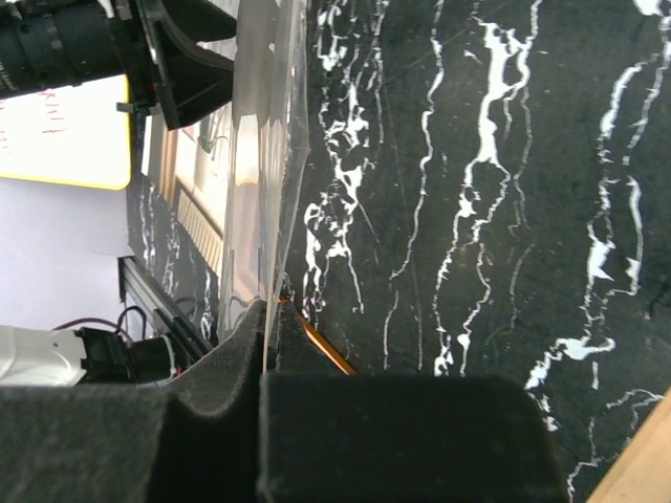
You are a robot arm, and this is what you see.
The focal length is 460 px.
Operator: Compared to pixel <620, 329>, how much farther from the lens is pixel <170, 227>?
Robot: Around 16.5 inches deeper.
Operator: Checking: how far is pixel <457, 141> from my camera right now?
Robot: I'd estimate 9.3 inches.
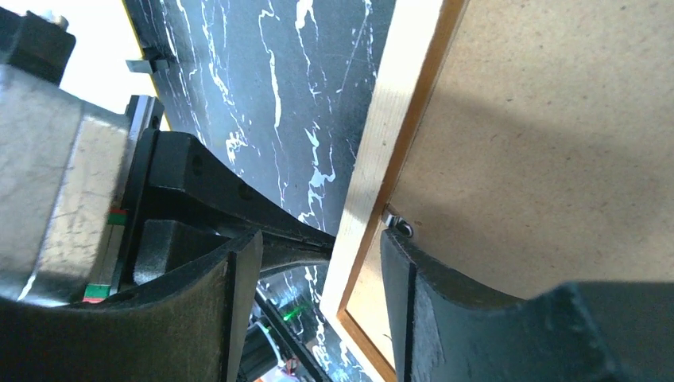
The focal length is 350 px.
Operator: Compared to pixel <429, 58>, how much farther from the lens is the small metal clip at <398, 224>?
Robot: Around 1.8 inches deeper.
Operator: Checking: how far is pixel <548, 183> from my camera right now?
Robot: I'd estimate 3.5 inches.
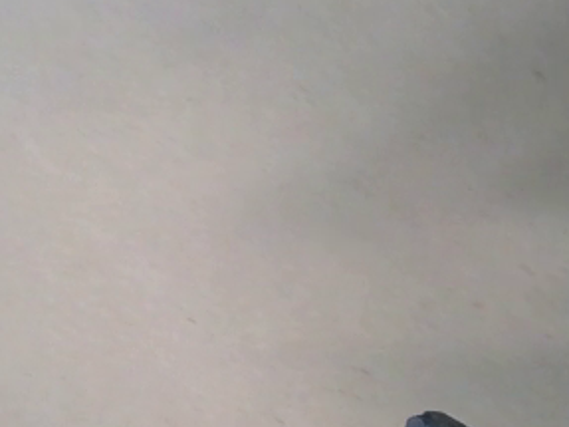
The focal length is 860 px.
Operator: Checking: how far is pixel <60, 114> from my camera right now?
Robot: I'd estimate 10.6 inches.
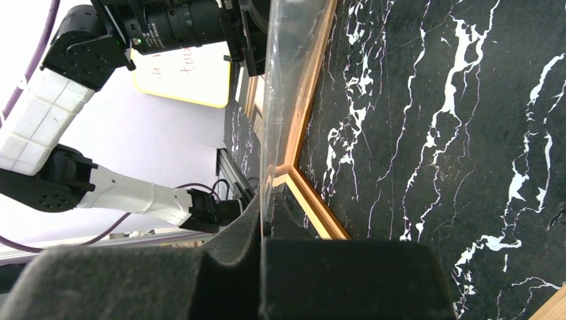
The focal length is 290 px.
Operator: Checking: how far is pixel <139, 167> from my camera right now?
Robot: I'd estimate 34.4 inches.
